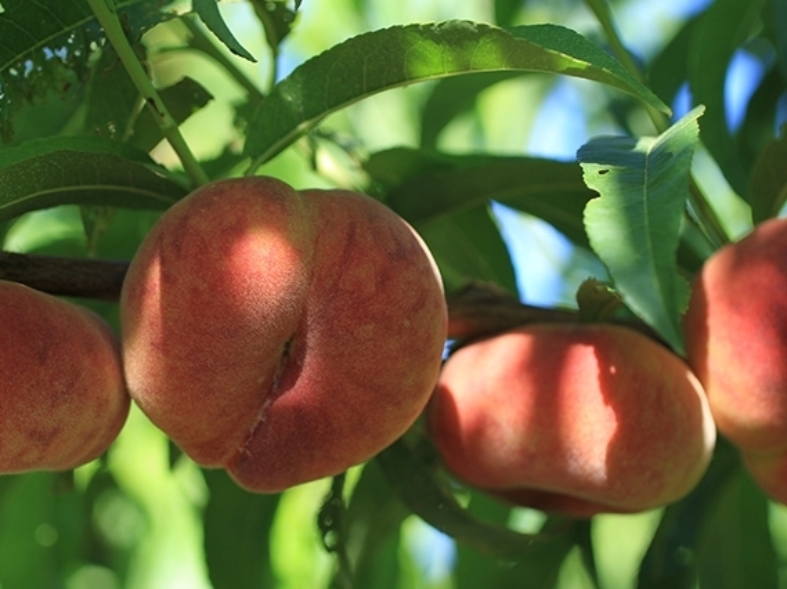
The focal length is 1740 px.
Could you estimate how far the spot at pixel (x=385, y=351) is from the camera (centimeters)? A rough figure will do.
Depth: 36 cm.
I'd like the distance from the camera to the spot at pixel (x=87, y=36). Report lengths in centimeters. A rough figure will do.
That's 40 cm.
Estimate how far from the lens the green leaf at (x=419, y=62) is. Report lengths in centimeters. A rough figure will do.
Maybe 38 cm.
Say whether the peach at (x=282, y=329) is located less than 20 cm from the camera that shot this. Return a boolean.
false
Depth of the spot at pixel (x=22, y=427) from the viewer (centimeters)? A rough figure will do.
I'd estimate 36 cm.
